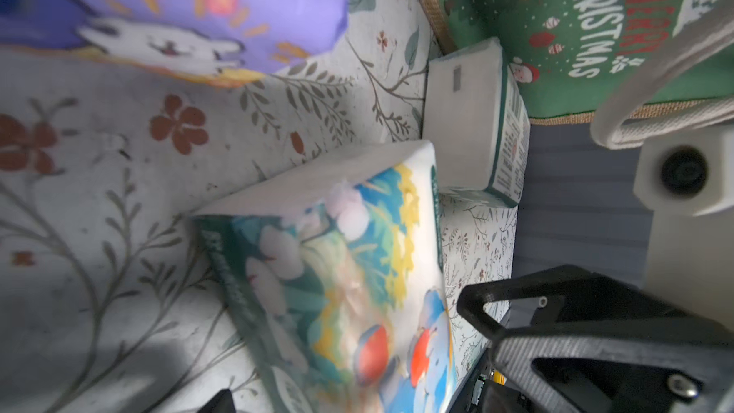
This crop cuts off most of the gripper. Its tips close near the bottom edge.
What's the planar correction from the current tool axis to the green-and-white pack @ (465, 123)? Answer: It needs 7.4 cm right and 6.9 cm up.
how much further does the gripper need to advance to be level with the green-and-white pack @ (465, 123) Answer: Approximately 14.6 cm.
